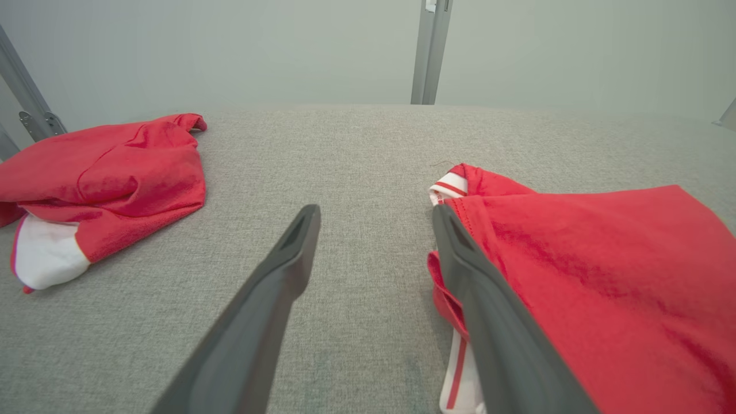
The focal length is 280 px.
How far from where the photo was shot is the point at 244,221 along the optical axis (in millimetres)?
222

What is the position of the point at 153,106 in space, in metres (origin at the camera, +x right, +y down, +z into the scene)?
(-0.561, -0.245, 0.719)

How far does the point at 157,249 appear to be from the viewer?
20.0cm

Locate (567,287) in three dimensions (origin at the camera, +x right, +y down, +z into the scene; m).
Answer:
(0.118, 0.052, 0.161)

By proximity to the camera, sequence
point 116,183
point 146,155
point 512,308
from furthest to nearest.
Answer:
point 146,155
point 116,183
point 512,308

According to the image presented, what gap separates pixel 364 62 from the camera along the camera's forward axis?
0.69 meters

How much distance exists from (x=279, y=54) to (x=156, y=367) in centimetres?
68.4

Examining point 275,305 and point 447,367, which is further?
point 447,367

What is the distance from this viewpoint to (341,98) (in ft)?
2.40

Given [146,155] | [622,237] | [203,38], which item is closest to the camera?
[622,237]

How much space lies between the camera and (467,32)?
662mm

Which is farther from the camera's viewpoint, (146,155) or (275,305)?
(146,155)

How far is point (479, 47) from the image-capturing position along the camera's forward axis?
0.68m

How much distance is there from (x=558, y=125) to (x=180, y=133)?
1.513 ft

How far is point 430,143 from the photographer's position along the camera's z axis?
31.9 centimetres

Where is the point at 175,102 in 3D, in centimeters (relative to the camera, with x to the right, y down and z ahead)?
(-50.0, -25.3, 71.5)

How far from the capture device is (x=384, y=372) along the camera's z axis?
150 millimetres

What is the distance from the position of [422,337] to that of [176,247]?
0.599 feet

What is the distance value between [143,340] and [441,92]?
77.9 cm

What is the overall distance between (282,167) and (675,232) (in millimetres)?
318

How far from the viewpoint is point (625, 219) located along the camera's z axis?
18.3 cm

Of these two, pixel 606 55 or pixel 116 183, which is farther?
pixel 606 55

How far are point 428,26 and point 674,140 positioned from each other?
1.688 feet
